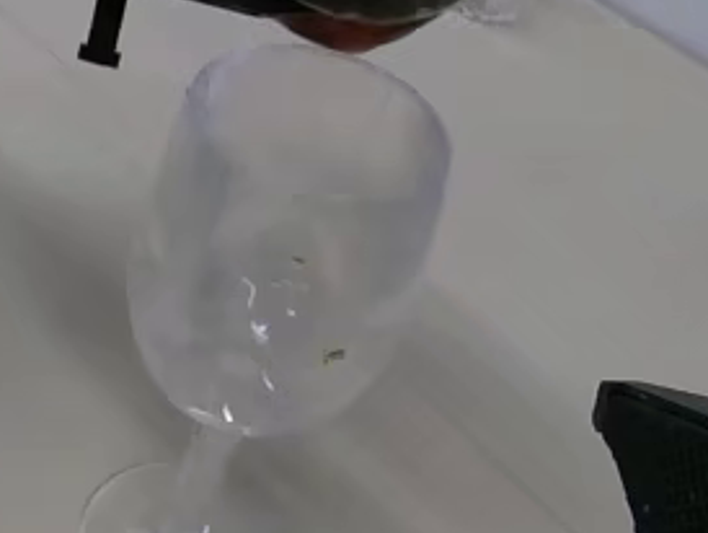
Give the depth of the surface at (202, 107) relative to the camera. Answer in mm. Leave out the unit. 214
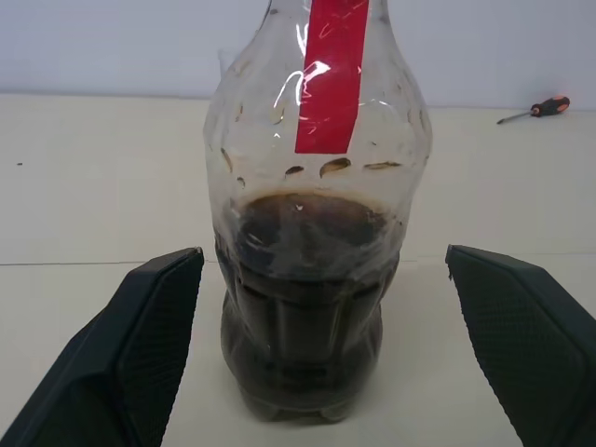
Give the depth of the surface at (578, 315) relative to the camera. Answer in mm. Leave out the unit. 63
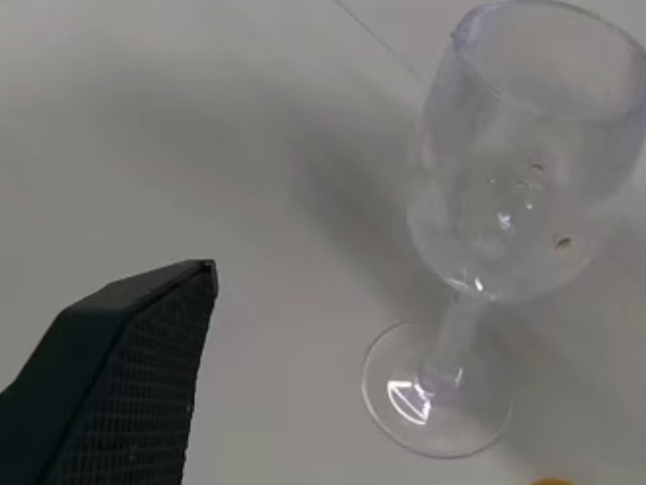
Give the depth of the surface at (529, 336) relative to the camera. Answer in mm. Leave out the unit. 355
